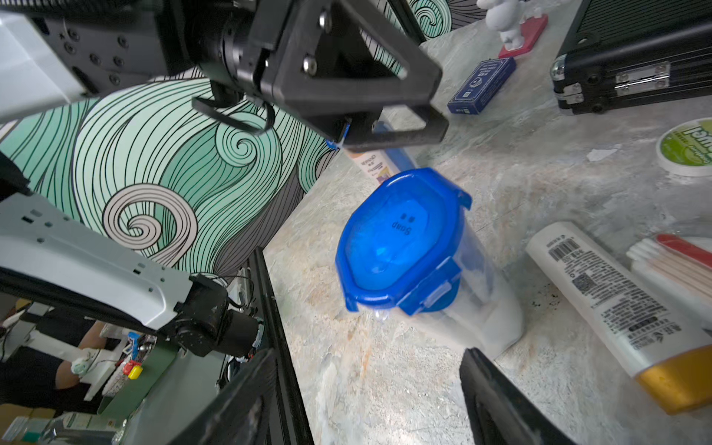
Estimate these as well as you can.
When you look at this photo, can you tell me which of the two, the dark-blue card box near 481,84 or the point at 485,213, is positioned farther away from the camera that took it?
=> The dark-blue card box near 481,84
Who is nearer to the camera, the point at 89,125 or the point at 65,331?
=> The point at 89,125
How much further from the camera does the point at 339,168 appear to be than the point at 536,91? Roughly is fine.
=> 292 mm
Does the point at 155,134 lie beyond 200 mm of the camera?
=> Yes
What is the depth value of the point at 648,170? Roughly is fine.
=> 207 mm
